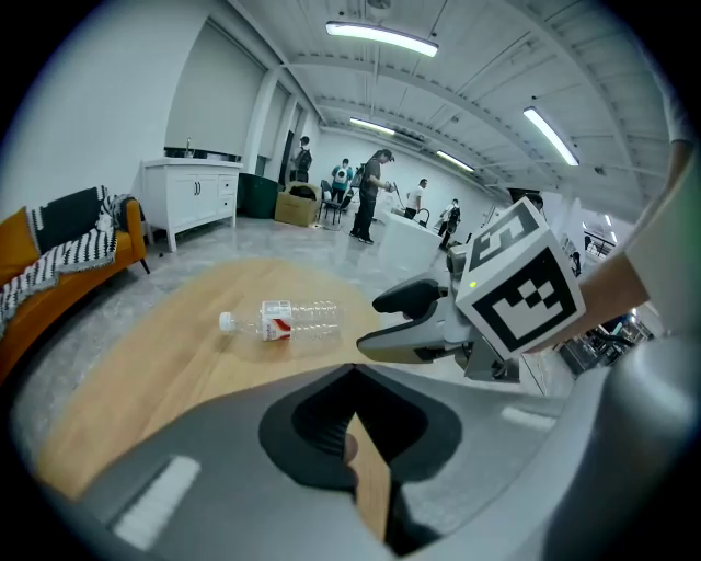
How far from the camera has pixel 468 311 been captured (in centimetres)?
8.4

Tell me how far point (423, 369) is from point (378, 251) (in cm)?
171.8

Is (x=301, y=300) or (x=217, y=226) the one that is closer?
(x=301, y=300)

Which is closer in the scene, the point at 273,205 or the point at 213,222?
the point at 213,222

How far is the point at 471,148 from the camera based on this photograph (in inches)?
113.93

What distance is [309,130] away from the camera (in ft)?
11.031

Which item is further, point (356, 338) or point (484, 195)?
point (484, 195)

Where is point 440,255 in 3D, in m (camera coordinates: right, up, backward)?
(2.140, 0.643, -3.718)

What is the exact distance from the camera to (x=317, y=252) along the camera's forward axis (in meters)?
1.815

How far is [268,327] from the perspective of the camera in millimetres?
247

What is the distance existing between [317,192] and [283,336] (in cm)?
284.5

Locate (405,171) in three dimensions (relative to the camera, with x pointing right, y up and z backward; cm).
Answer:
(161.5, 337.1, -435.5)

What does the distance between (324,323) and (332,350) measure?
0.068 metres

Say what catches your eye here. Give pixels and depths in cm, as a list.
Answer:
- bottle [290,321]: 26.5 cm

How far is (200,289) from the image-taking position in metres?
0.309

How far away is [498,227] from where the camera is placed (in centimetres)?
9.3

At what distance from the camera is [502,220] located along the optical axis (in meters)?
0.094

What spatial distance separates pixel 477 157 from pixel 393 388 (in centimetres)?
537.2
